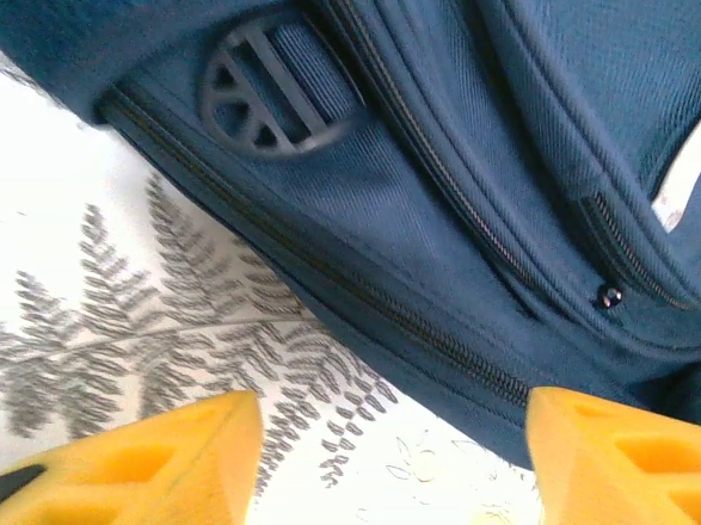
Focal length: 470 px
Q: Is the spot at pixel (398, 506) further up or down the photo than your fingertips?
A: down
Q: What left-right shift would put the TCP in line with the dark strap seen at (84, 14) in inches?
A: 2.3 in to the left
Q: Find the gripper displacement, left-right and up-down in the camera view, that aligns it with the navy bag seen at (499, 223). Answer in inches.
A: 1.1 in to the right; 0.9 in up
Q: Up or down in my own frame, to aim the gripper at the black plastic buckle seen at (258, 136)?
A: up
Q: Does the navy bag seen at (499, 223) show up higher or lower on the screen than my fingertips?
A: higher
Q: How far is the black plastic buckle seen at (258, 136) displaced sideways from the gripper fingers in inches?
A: 1.2 in to the left
